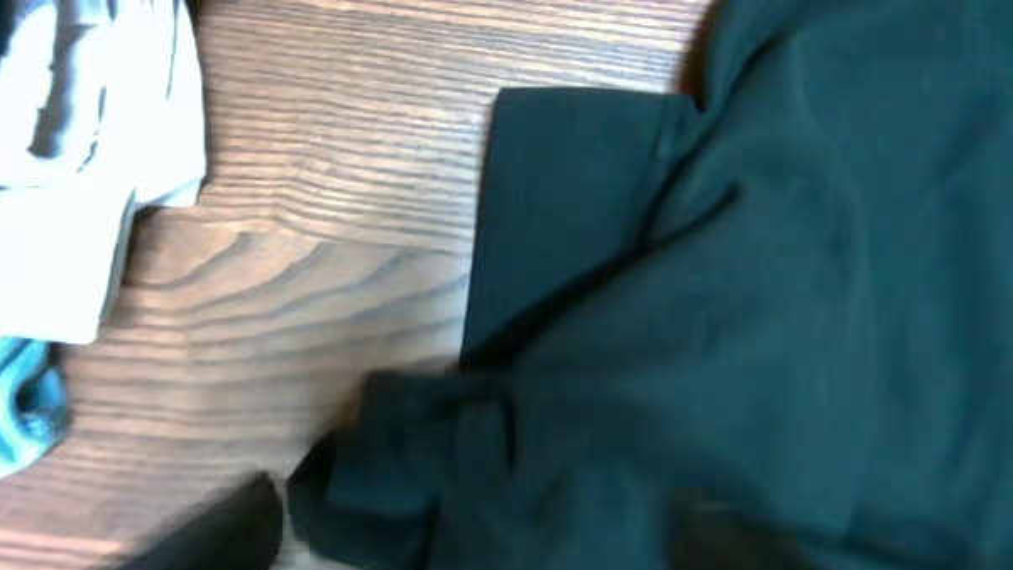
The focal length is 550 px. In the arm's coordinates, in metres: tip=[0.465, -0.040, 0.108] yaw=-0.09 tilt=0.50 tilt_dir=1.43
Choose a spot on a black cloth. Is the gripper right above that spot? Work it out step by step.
Black cloth: pixel (396, 491)
Spot straight below the gripper: (463, 409)
Offset right in the image ≈ -0.024 m
Offset up in the image ≈ -0.030 m
Image right, in the arm's axes = (cos(yaw), sin(yaw)) = (cos(-0.09), sin(-0.09)) = (0.996, -0.090)
Image up, in the arm's axes = (-sin(yaw), cos(yaw)) = (0.090, 0.996)
Move = offset right × image right + offset up × image up = -0.024 × (0.996, -0.090) + (-0.030) × (0.090, 0.996) = (-0.027, -0.028) m
Goal = tip + move = (0.465, -0.040) + (-0.027, -0.028) = (0.438, -0.068) m
Distance to move = √((-0.027)² + (-0.028)²) = 0.039 m
Lined up (within 0.02 m)? 0.039 ≥ 0.02, so no
